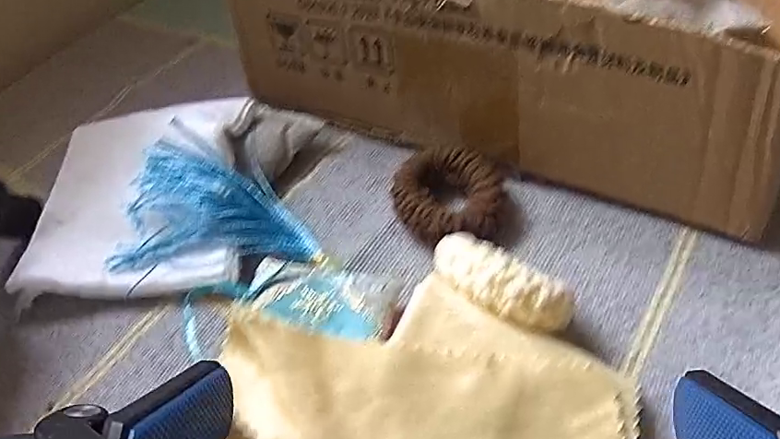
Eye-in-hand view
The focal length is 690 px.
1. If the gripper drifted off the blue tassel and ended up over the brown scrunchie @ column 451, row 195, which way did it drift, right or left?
right
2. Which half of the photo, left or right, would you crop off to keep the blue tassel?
right
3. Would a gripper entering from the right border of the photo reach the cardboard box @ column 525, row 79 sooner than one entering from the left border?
yes
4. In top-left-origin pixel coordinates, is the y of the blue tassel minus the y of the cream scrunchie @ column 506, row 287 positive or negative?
negative
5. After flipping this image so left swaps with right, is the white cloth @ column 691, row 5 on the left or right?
left
